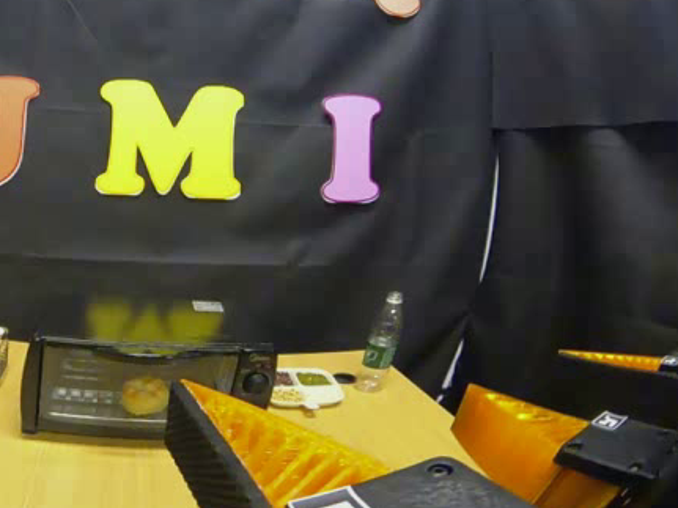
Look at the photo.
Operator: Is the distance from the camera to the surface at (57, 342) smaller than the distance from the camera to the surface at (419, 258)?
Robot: Yes.
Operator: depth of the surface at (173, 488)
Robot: 53.7 cm.
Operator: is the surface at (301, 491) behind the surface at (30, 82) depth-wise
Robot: No.
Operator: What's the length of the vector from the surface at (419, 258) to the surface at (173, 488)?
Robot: 85.1 cm.
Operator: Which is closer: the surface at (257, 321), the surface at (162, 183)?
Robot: The surface at (162, 183).
